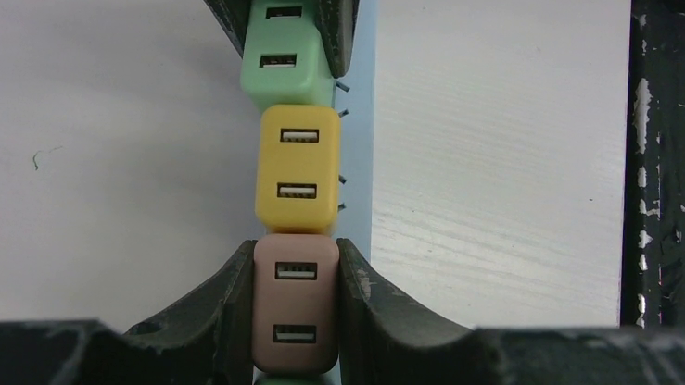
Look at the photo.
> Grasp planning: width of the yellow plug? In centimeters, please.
About 2.5 cm.
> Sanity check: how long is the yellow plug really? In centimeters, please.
close to 4.1 cm
